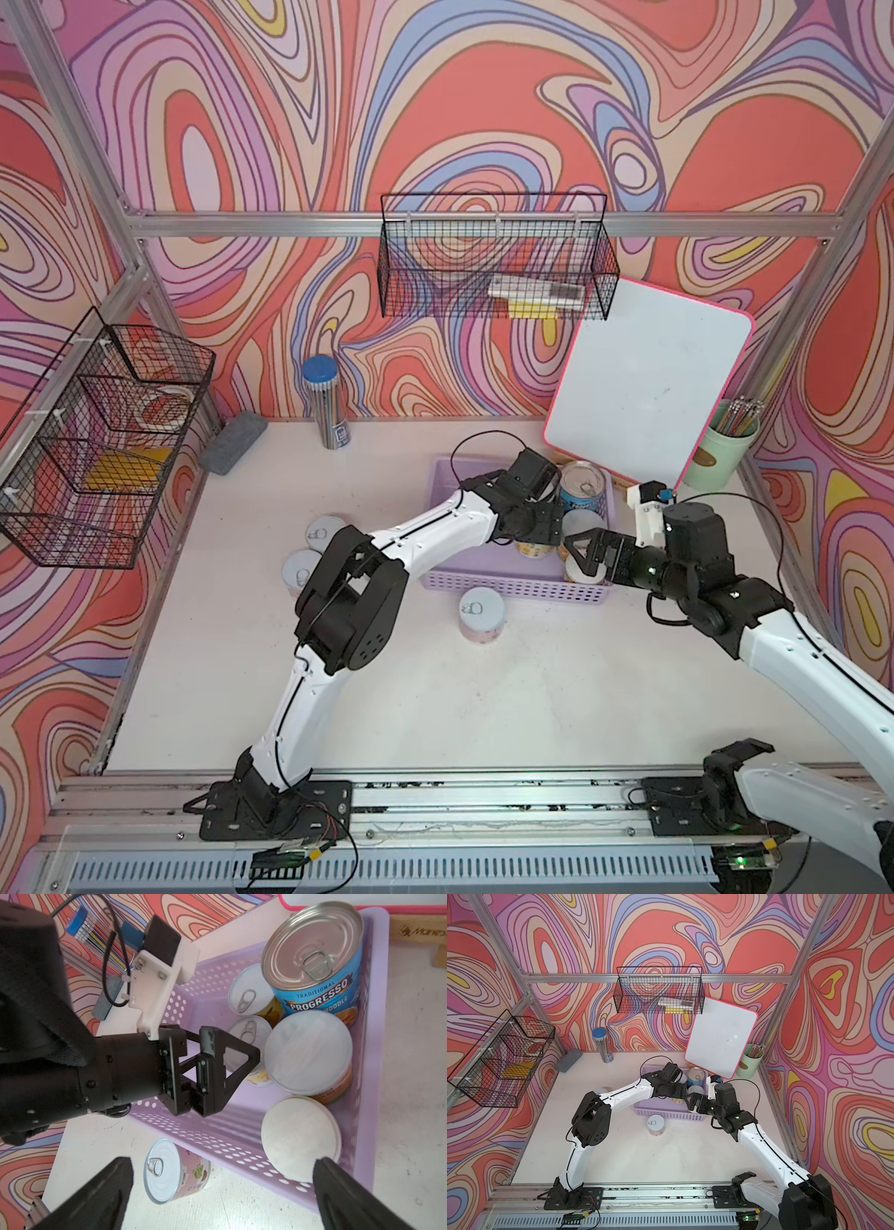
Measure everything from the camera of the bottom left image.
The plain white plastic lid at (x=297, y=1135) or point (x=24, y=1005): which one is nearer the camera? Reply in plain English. Between point (x=24, y=1005) and the plain white plastic lid at (x=297, y=1135), the nearer to the camera turns out to be point (x=24, y=1005).
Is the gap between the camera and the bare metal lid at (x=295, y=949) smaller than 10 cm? no
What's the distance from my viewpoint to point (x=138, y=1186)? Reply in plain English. The range from the camera to point (x=138, y=1186) is 36.1 cm.
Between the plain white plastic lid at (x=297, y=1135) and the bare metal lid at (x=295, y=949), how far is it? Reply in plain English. The actual distance between the bare metal lid at (x=295, y=949) and the plain white plastic lid at (x=297, y=1135) is close to 16.4 cm.
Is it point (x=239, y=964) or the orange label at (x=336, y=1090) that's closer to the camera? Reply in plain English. Of point (x=239, y=964) and the orange label at (x=336, y=1090), the shallower in depth is the orange label at (x=336, y=1090).
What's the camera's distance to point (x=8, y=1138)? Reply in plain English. Point (x=8, y=1138) appears at a camera distance of 13.1 cm.
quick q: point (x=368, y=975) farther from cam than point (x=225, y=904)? no
